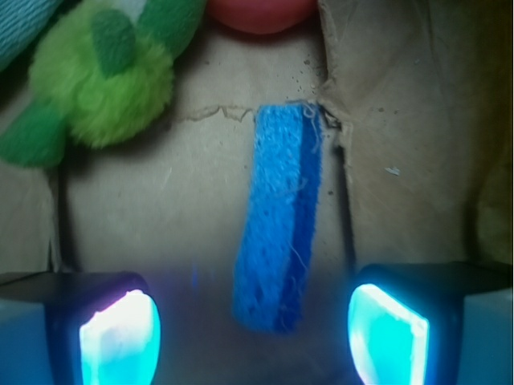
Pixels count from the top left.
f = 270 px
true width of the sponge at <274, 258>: 2.1 cm
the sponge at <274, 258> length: 6.8 cm
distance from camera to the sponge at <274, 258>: 7.8 cm
